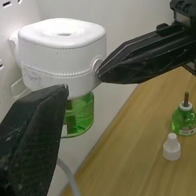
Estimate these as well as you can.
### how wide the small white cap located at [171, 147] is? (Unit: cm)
Best guess: 2.5 cm.

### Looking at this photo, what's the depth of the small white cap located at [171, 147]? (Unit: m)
That's 0.383 m.

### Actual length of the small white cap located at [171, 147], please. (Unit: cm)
My estimate is 4.2 cm.

